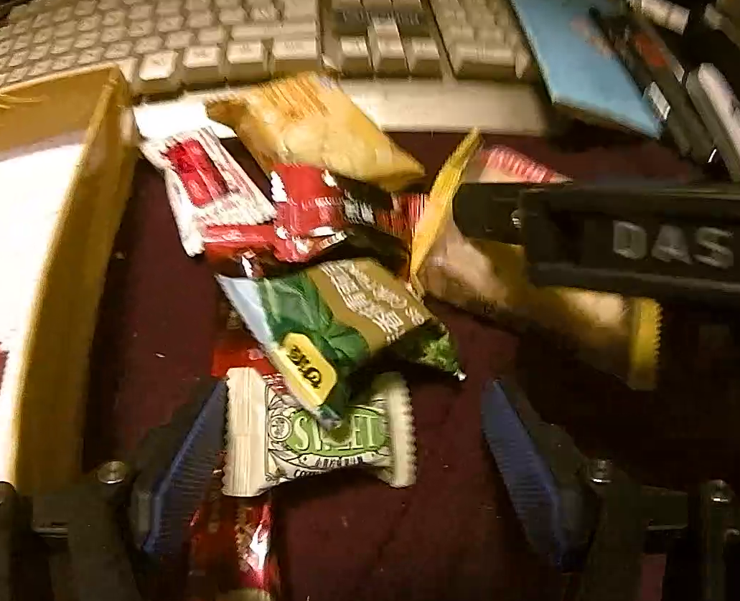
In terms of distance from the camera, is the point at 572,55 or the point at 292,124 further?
the point at 572,55

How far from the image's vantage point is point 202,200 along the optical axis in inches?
6.19

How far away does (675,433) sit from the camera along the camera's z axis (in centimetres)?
12.9

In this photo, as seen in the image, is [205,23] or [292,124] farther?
[205,23]

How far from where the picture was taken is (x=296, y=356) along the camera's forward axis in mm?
107

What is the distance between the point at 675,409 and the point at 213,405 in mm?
157

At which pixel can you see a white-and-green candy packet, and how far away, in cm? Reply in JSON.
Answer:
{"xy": [317, 438], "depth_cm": 10.5}

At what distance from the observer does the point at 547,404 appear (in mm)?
134

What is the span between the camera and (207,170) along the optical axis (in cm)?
16.3

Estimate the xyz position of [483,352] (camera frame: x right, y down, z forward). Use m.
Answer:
(0.037, 0.017, 0.142)

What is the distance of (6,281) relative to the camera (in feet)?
0.45

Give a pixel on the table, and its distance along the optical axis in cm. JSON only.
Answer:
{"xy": [400, 571], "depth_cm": 10.7}

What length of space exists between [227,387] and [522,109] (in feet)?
0.65

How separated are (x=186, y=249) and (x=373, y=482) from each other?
0.337ft

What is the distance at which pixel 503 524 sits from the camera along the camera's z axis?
0.12 m

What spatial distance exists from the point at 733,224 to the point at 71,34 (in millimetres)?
314

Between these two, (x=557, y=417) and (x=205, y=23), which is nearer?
(x=557, y=417)

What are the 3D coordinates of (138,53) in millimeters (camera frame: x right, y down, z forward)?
(-123, -129, 183)

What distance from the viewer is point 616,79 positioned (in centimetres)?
20.4

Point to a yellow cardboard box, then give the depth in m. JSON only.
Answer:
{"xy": [69, 255], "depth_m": 0.111}
